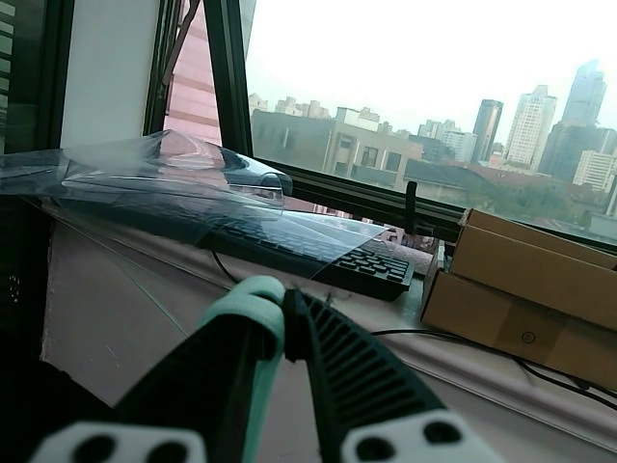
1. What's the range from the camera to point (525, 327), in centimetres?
It's 31.8 centimetres away.
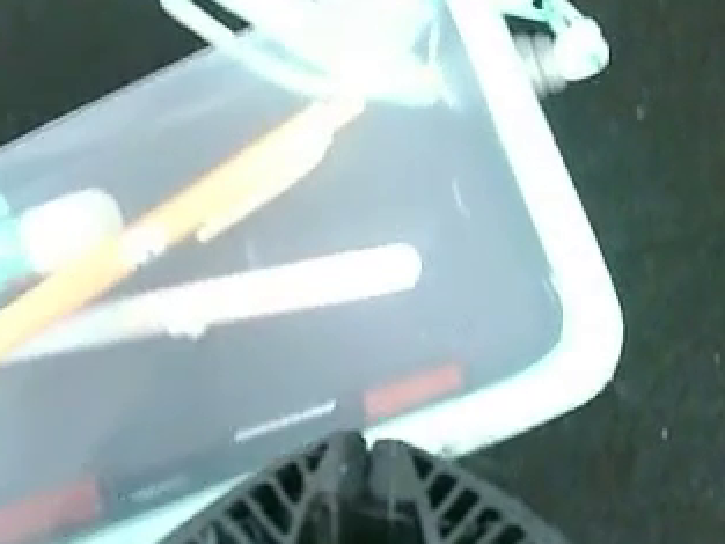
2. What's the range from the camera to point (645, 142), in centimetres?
It's 28.7 centimetres away.
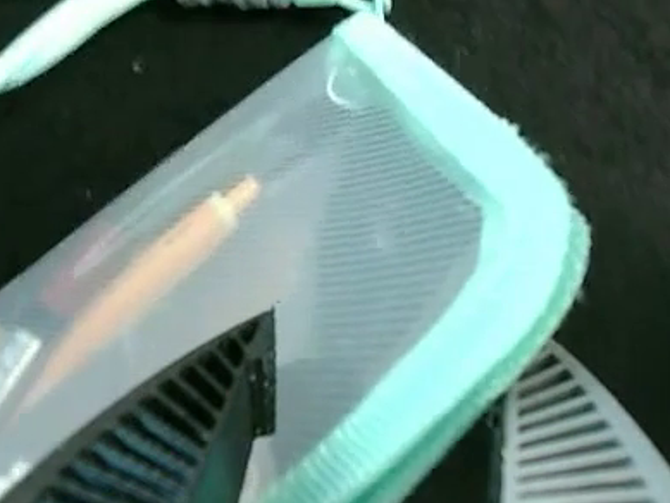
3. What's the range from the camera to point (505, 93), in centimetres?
It's 20.8 centimetres away.
